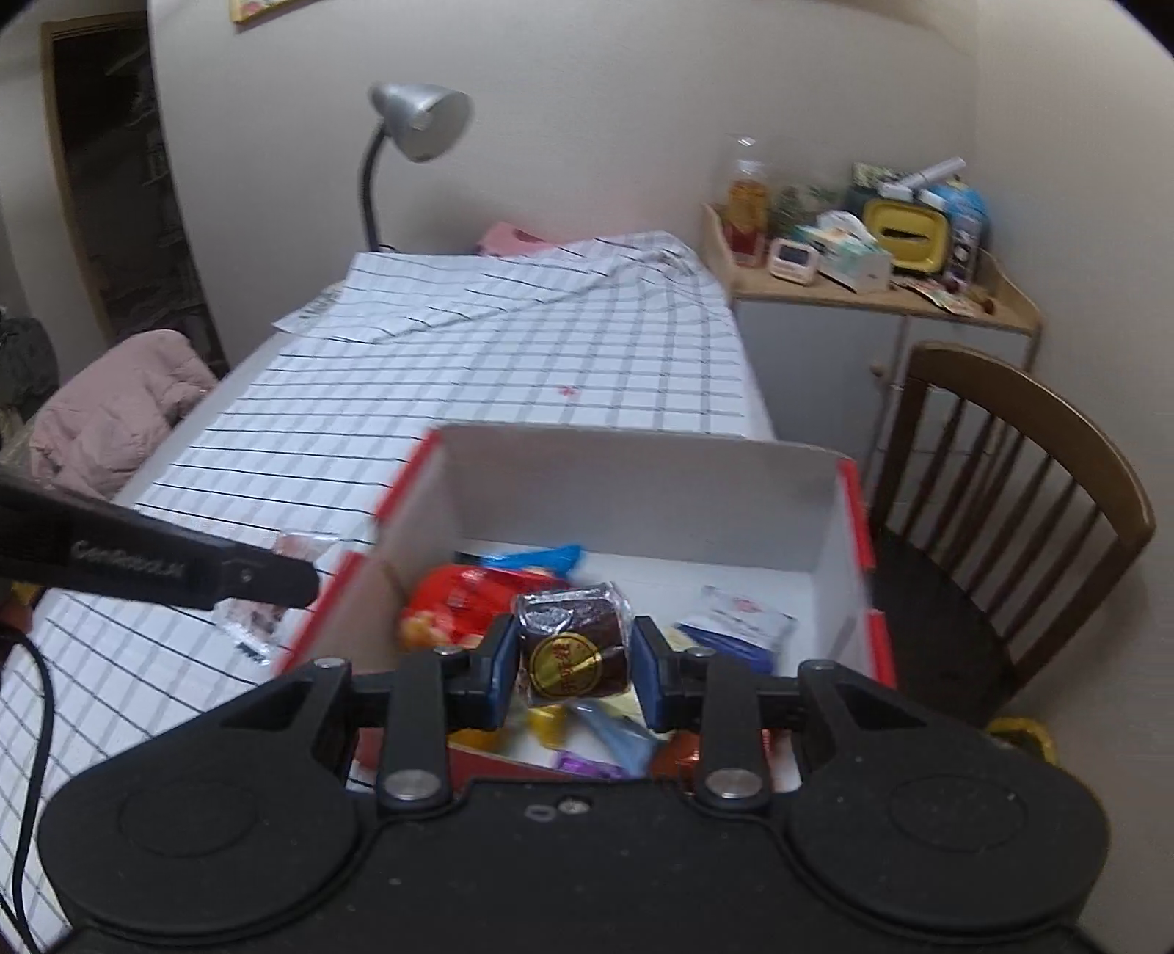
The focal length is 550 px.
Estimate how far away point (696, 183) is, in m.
0.925
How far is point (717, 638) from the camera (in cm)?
30.0
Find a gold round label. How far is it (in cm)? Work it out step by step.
Location: (564, 664)
Edge pixels: (529, 677), (600, 654)
Apparent span = sqrt((600 - 529)**2 + (677 - 654)**2) = 75 px
Physical span ~ 1.9 cm
Distance = focal length * physical span / apparent span = 550 * 1.9 / 75 = 13.9 cm
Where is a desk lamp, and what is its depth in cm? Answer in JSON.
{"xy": [422, 117], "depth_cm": 64.4}
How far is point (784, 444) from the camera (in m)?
0.320
